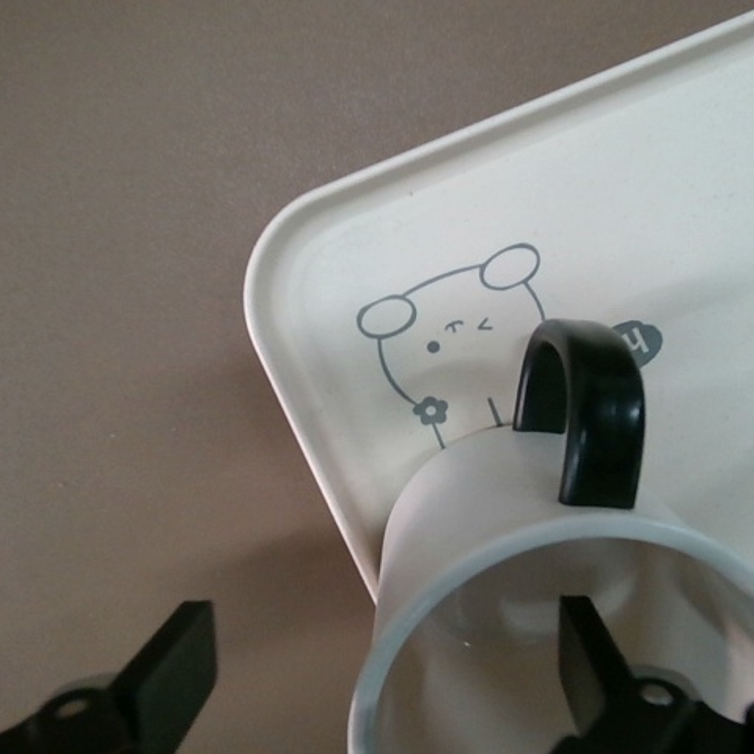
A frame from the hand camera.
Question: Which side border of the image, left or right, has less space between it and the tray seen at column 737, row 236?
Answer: right

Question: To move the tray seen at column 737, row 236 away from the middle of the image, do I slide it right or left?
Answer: right

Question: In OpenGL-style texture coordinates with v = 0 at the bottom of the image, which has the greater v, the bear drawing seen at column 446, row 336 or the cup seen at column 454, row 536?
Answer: the bear drawing

